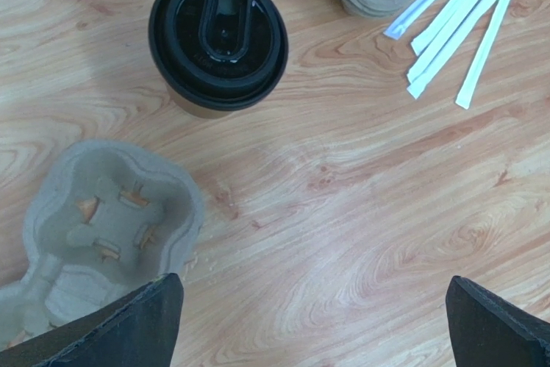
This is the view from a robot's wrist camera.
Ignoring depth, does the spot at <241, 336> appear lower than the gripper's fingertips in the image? Yes.
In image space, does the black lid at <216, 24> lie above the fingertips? Yes.
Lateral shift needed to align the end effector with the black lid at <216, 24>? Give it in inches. Left by 2.5in.
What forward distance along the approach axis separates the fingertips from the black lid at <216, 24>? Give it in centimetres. 20.4cm.
